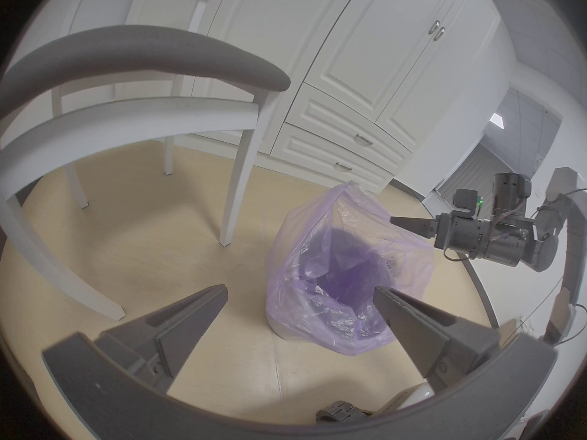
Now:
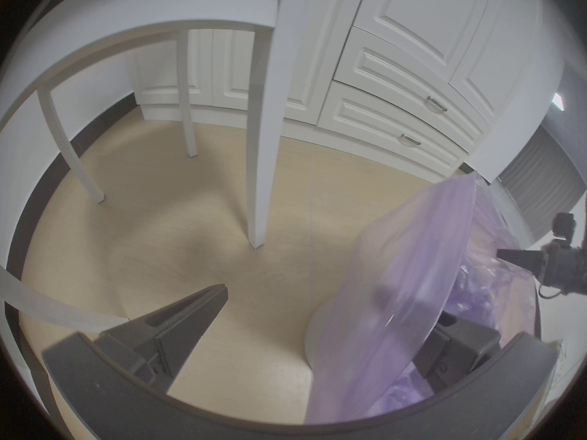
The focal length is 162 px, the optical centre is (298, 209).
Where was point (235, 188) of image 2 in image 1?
[205, 203]
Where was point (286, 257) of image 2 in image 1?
[247, 252]
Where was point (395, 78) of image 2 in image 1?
[331, 122]
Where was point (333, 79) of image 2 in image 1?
[285, 121]
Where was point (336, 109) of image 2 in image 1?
[285, 143]
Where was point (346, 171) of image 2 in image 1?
[291, 191]
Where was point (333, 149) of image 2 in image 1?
[282, 174]
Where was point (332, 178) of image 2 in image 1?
[280, 197]
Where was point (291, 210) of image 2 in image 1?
[249, 220]
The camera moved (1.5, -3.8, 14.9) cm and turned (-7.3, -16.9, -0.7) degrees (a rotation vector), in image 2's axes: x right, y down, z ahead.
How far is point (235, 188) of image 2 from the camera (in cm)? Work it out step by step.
Match in image 1: (205, 203)
Lens distortion: too large to triangulate
Estimated depth ≈ 42.0 cm
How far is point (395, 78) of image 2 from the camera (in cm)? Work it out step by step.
Match in image 1: (331, 122)
Lens distortion: too large to triangulate
Estimated depth ≈ 38.9 cm
